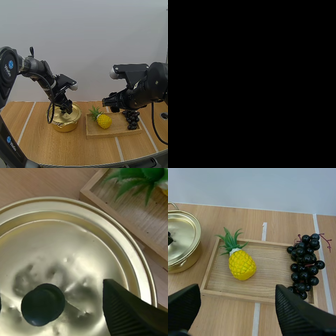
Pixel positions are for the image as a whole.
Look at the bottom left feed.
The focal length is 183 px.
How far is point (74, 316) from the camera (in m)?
0.14
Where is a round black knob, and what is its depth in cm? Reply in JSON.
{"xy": [43, 304], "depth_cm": 11.5}
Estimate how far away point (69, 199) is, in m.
0.15
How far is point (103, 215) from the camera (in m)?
0.15
